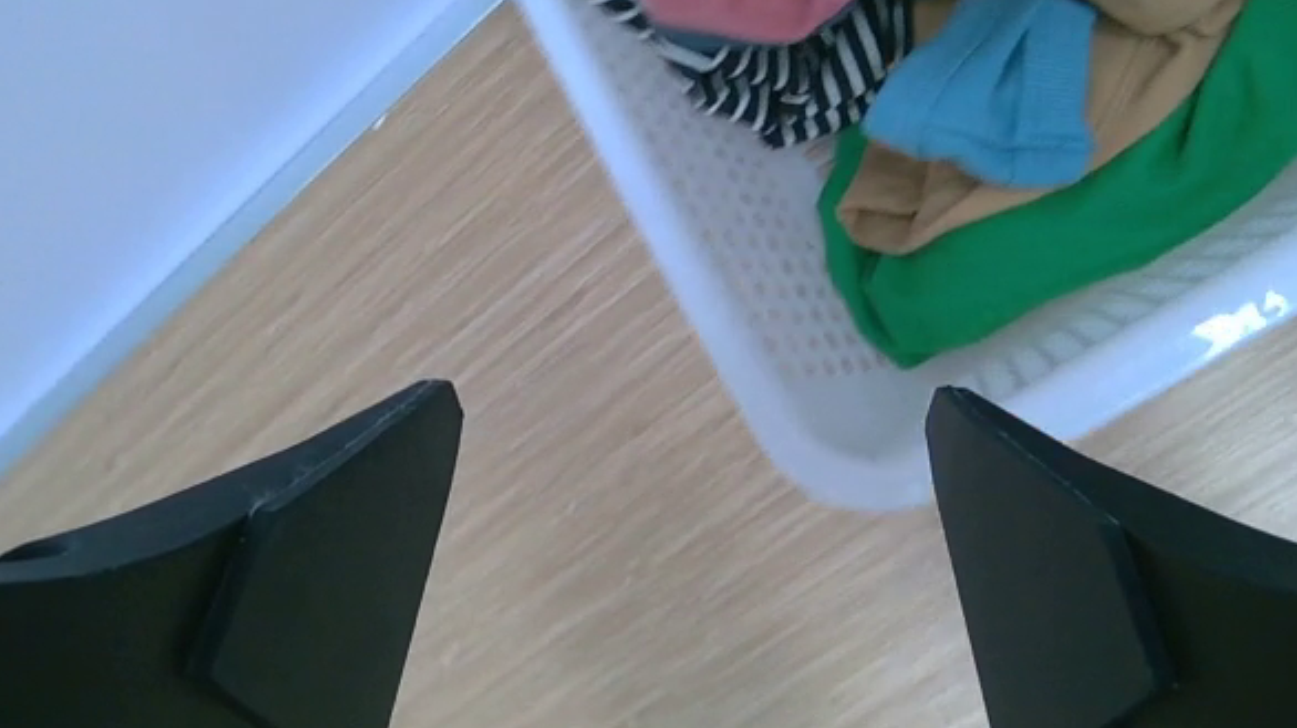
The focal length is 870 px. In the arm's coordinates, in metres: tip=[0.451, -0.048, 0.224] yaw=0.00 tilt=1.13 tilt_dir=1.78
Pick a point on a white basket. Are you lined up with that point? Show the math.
White basket: pixel (722, 204)
Going straight down, the gripper lands at: (842, 436)
Error right in the image ≈ -0.043 m
Error up in the image ≈ 0.078 m
Image right, in the arm's axes = (cos(yaw), sin(yaw)) = (cos(0.00), sin(0.00)) = (1.000, 0.000)
Image up, in the arm's axes = (-sin(yaw), cos(yaw)) = (0.000, 1.000)
Move = error right × image right + error up × image up = -0.043 × (1.000, 0.000) + 0.078 × (0.000, 1.000) = (-0.043, 0.078) m
New position = tip + move = (0.451, -0.048) + (-0.043, 0.078) = (0.408, 0.030) m
Distance to move = √((-0.043)² + 0.078²) = 0.089 m
Lined up (within 0.02 m)? 0.089 ≥ 0.02, so no
